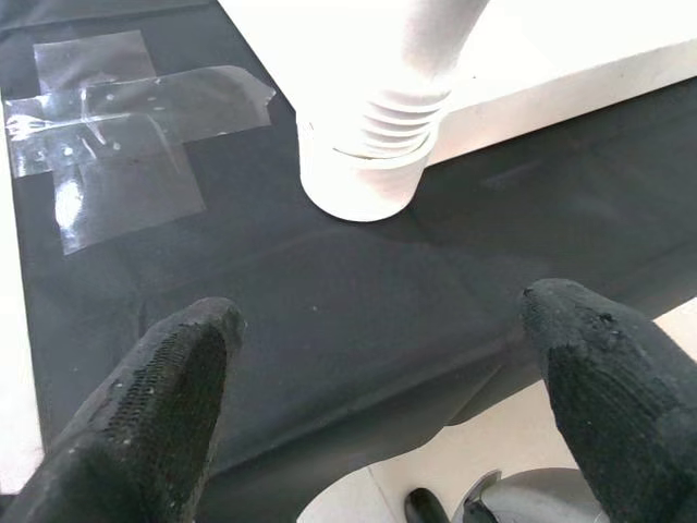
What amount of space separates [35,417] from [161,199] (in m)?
0.114

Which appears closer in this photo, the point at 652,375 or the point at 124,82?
the point at 652,375

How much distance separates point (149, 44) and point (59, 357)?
8.59 inches

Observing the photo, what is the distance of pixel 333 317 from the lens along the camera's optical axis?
210mm

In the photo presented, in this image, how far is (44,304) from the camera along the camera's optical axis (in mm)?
200

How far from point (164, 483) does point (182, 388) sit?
0.53 inches

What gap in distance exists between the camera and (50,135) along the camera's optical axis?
253 millimetres

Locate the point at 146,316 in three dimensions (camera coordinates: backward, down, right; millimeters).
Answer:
(-202, 24, -95)

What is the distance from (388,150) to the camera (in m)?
0.198

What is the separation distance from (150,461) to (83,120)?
0.264m

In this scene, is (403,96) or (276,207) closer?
(403,96)

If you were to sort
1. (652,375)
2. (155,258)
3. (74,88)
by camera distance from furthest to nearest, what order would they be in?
(74,88), (155,258), (652,375)

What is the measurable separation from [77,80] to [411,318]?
0.834ft

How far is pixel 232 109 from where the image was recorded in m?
0.271

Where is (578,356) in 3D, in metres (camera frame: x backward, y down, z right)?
(-0.074, 0.016, 0.038)

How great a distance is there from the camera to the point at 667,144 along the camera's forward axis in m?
0.296

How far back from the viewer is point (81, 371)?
7.35 inches

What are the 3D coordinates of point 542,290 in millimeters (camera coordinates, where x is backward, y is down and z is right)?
(-91, 6, 39)

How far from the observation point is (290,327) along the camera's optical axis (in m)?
0.206

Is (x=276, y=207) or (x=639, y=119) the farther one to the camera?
(x=639, y=119)

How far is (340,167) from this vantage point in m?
0.210

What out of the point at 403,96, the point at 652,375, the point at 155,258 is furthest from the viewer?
the point at 155,258

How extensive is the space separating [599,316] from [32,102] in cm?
32.0
